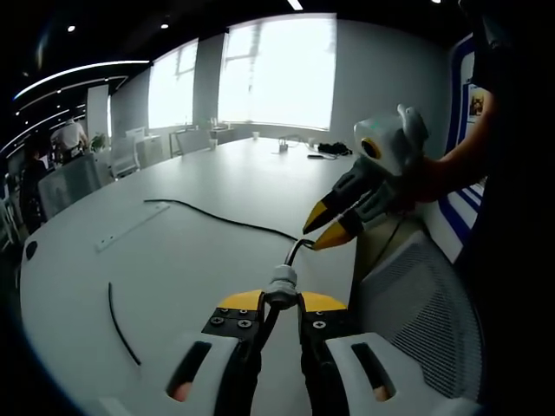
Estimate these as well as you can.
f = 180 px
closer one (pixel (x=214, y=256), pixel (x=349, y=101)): pixel (x=214, y=256)
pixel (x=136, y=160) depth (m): 2.31
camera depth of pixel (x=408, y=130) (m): 0.13
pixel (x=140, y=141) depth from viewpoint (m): 2.50
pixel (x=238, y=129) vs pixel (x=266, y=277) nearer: pixel (x=266, y=277)
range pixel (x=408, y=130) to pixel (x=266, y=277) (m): 0.32
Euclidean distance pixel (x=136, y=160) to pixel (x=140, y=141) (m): 0.51
